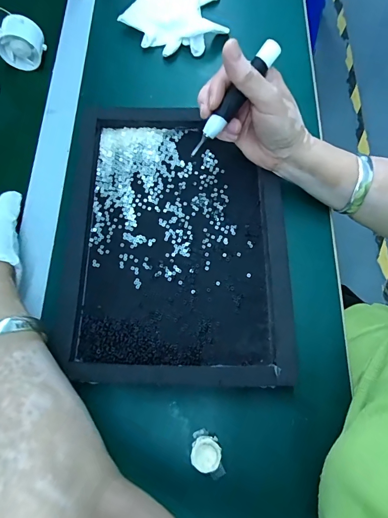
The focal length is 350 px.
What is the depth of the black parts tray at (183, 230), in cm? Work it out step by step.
Opposite edges: (173, 107), (171, 384)
True span across the line of sight ≈ 28.5 cm
Span in pixels = √((173 - 171)² + (384 - 107)²) = 277 px
Depth = focal length · true span / span in pixels = 350 · 28.5 / 277 = 36.0 cm
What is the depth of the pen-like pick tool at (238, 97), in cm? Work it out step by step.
Opposite edges: (276, 42), (190, 156)
True span across the line of sight ≈ 12.9 cm
Span in pixels = √((276 - 190)² + (156 - 42)²) = 143 px
Depth = focal length · true span / span in pixels = 350 · 12.9 / 143 = 31.6 cm
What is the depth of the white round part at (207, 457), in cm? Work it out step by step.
Opposite edges: (204, 428), (212, 479)
True span across the line of sight ≈ 4.3 cm
Span in pixels = √((212 - 204)² + (479 - 428)²) = 52 px
Depth = focal length · true span / span in pixels = 350 · 4.3 / 52 = 28.9 cm
